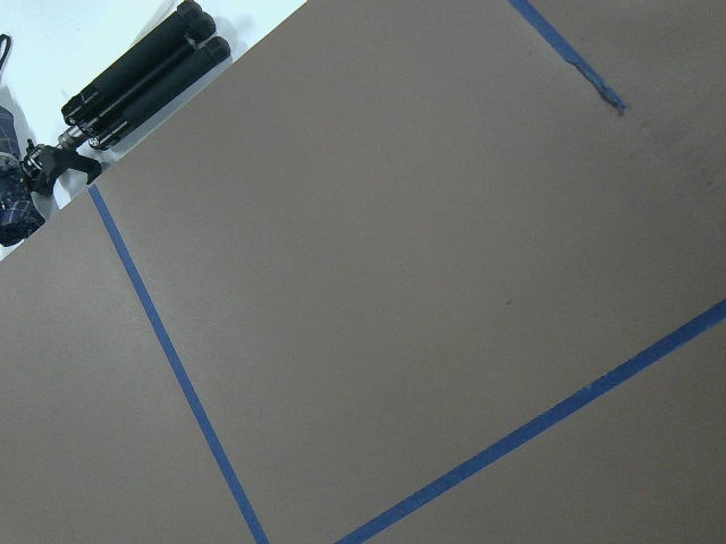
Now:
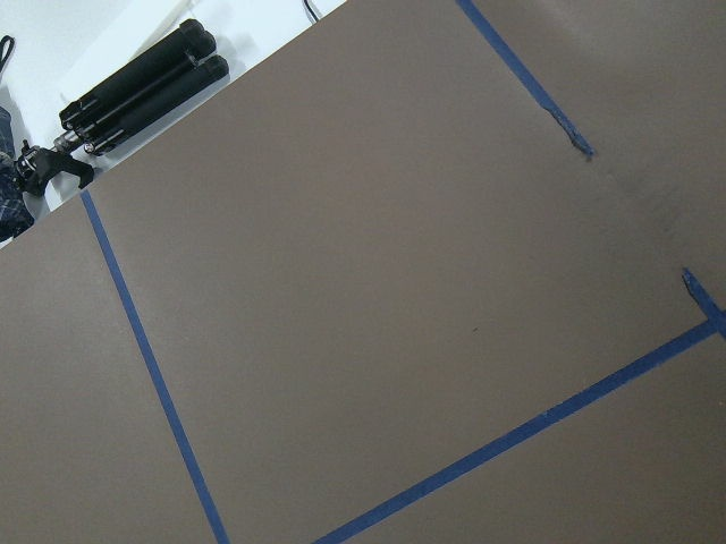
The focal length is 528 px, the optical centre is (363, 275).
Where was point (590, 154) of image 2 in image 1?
[622, 108]
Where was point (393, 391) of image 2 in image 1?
[425, 372]
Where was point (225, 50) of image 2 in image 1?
[225, 31]
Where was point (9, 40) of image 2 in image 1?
[6, 38]
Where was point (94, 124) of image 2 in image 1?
[98, 117]
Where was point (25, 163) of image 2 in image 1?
[31, 163]
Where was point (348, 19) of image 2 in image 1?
out of view
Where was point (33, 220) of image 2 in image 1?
[43, 220]
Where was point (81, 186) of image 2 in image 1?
[88, 181]
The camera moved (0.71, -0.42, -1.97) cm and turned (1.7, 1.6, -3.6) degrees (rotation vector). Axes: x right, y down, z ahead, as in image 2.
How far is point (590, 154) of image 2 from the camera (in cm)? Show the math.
Same point in image 1: (622, 108)
Lens distortion: small
With the camera's turn undone = (622, 108) rotated by (-1.7, -1.6, 3.6) degrees = (611, 143)
Shift in x = 611 - 590 = 21 px
Pixels from centre = 611 - 363 = 248 px
Depth = (focal length * move right - pixels from centre * move ahead) / shift = (528 * 0.71 - 248 * (-1.97)) / 21 = (374.88 - (-488.56)) / 21 = 863.44 / 21 = 41.1 cm
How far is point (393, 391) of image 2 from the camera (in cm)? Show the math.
Same point in image 1: (425, 372)
Lens distortion: small
With the camera's turn undone = (425, 372) rotated by (-1.7, -1.6, 3.6) degrees = (404, 391)
Shift in x = 404 - 393 = 11 px
Pixels from centre = 404 - 363 = 41 px
Depth = (focal length * move right - pixels from centre * move ahead) / shift = (528 * 0.71 - 41 * (-1.97)) / 11 = (374.88 - (-80.77)) / 11 = 455.65 / 11 = 41.4 cm
